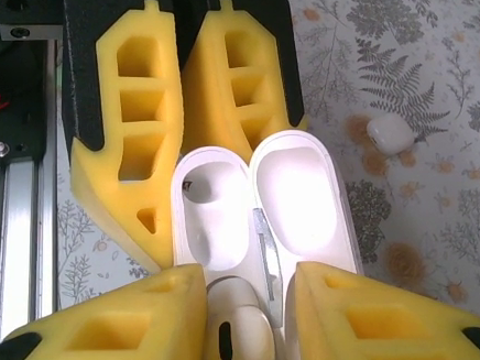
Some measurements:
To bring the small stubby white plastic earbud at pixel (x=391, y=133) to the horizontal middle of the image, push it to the left.
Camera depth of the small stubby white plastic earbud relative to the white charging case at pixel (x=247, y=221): farther.
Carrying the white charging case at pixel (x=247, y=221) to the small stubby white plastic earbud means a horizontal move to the right in the frame.
